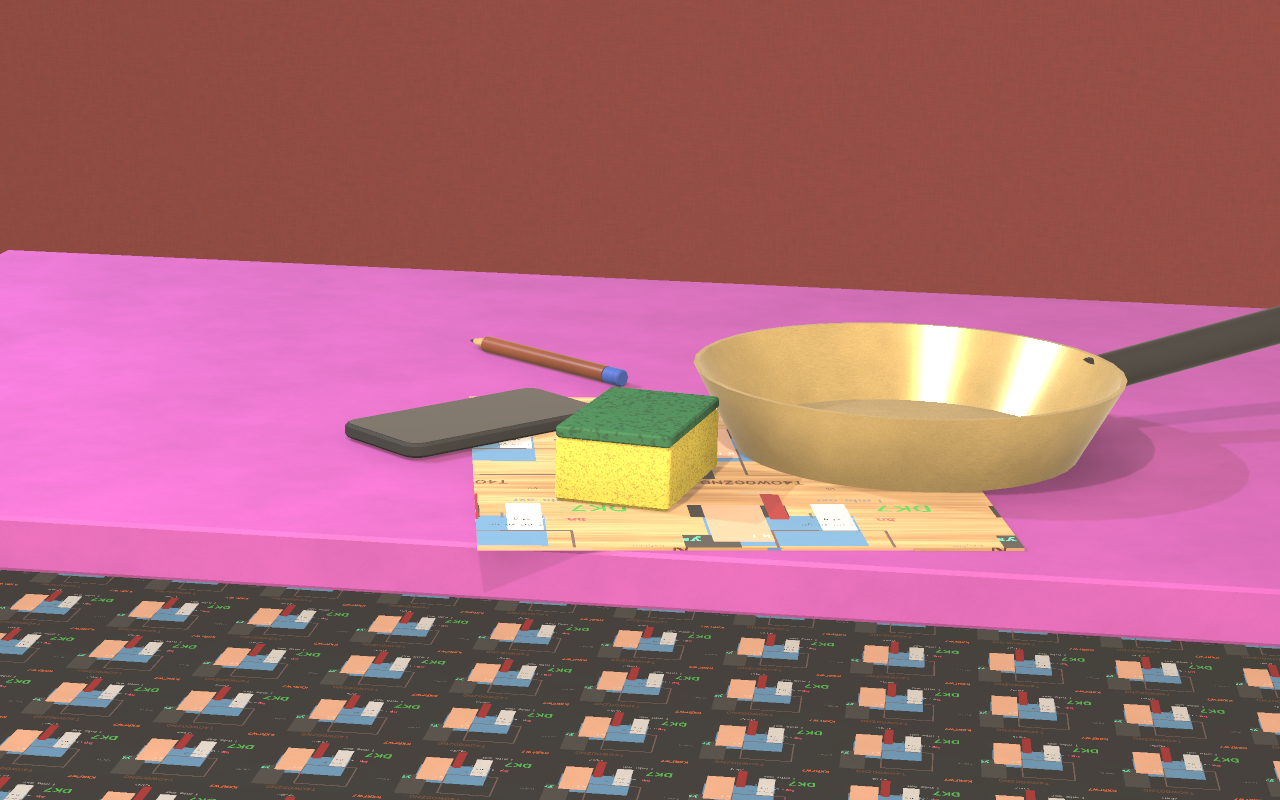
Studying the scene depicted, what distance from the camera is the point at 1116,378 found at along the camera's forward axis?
1.436 meters

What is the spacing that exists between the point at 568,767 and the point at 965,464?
78.48 inches

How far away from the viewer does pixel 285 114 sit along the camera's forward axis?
4.550 metres

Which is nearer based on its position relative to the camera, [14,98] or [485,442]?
[485,442]

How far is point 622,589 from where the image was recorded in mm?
1249

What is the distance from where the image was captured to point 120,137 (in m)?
4.696

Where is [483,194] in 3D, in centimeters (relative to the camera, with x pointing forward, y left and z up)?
(443.0, 26.8, 35.2)

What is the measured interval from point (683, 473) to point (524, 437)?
149 millimetres

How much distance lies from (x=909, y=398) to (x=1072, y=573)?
1.060 feet

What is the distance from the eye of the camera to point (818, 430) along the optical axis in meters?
1.346

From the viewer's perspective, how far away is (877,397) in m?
1.539

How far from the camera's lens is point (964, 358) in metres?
1.538

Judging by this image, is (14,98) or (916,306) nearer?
(916,306)

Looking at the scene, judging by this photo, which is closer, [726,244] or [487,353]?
[487,353]

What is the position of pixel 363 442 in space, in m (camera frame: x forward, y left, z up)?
(1.427, 0.153, -0.023)

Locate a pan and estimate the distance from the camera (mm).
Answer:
[937, 389], 1537 mm

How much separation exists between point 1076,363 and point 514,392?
0.327 meters

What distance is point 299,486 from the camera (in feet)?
4.409

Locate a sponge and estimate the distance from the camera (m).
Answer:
(636, 448), 1.304 m
